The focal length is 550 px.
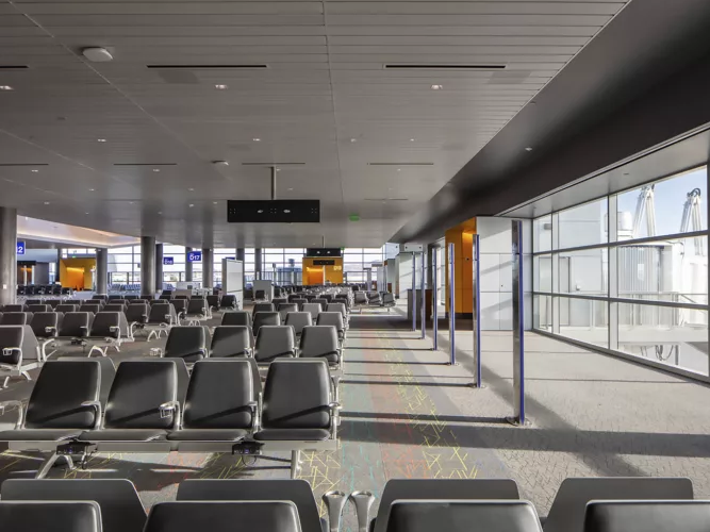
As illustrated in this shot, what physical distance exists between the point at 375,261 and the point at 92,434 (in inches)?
1802

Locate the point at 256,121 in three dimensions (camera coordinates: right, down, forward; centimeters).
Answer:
(-121, -176, 675)

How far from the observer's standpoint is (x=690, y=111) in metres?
5.98

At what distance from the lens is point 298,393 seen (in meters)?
3.98

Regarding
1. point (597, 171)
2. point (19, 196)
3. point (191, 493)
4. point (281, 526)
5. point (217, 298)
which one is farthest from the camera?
point (217, 298)

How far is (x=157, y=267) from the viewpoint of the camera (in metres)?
36.2

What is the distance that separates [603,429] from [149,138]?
6.59m

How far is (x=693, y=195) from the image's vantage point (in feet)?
33.8

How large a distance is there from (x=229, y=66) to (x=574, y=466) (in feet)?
14.5

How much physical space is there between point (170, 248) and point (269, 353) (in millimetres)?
46399

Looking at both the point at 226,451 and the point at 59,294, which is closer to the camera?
the point at 226,451

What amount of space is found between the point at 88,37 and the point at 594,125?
7.15 meters

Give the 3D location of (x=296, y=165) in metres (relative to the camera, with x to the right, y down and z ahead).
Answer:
(-1.00, -1.71, 9.41)

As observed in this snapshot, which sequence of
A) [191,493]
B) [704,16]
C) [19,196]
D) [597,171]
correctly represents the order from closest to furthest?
[191,493]
[704,16]
[597,171]
[19,196]

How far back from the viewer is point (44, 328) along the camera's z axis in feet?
29.8

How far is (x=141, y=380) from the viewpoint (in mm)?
4039

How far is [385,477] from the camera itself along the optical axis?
3.97 m

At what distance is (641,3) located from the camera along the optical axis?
4719mm

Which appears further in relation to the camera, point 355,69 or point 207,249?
point 207,249

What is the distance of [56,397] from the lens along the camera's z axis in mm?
3973

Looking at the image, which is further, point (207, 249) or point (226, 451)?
point (207, 249)

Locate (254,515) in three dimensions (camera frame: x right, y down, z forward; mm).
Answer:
(-282, 704, 1553)

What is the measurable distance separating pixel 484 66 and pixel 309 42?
1661 mm
